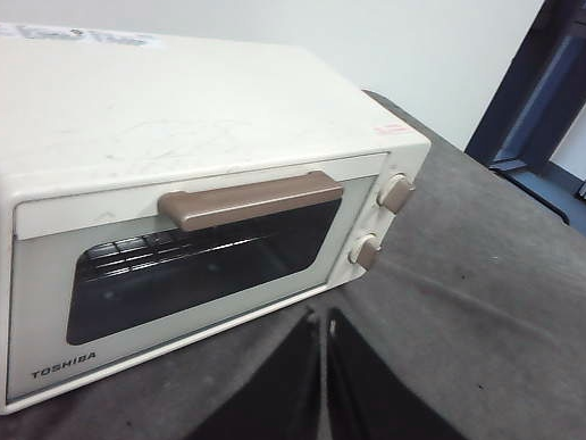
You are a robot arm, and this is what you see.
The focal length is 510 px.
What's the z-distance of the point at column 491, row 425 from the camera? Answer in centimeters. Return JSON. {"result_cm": 49.9}
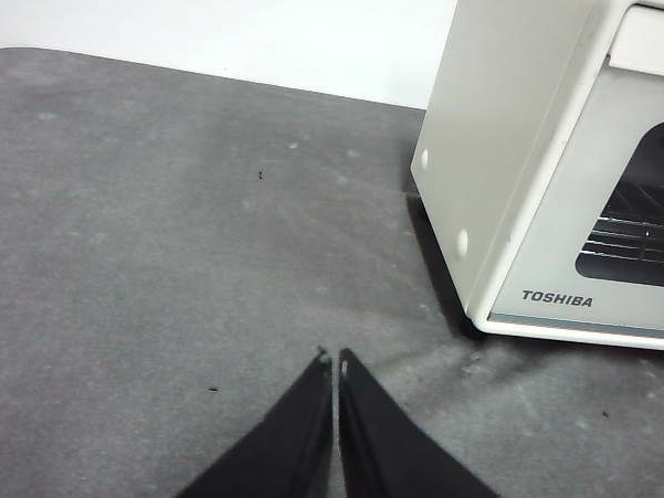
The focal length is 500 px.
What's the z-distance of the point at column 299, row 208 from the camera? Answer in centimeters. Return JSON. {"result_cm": 42.2}
